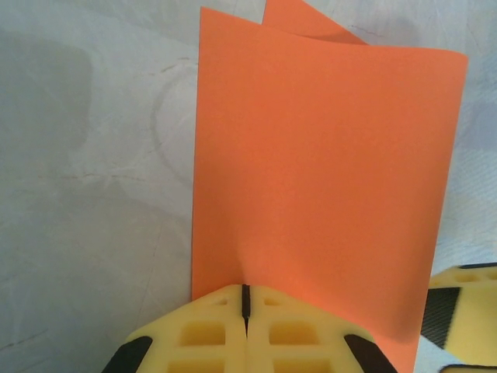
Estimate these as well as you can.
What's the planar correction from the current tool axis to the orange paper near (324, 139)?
0.025 meters right, 0.044 meters up.
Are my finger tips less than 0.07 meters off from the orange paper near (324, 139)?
Yes.
